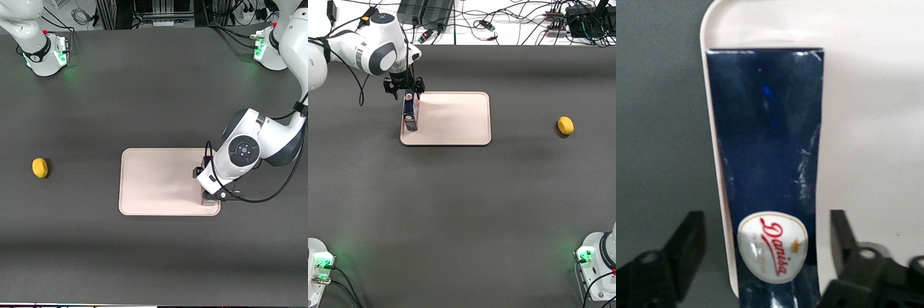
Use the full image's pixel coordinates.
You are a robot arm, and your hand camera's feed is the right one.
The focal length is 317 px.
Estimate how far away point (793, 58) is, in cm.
14.8
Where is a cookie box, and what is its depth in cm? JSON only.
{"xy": [765, 186], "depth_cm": 15.8}
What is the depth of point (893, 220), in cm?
24.9
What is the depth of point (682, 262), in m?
0.123
